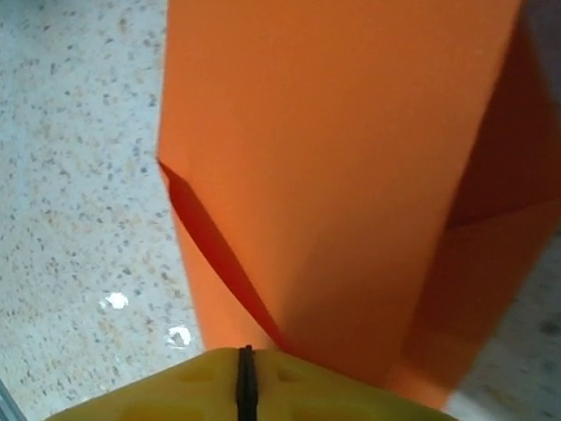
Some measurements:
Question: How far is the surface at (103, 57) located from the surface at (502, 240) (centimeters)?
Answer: 12.4 cm

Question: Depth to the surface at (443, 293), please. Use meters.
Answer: 0.093 m

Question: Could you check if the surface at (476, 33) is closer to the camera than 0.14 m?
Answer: yep

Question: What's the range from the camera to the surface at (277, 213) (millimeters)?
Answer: 110 mm

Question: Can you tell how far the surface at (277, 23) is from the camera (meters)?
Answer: 0.102 m

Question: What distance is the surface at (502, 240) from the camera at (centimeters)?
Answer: 8.6 cm

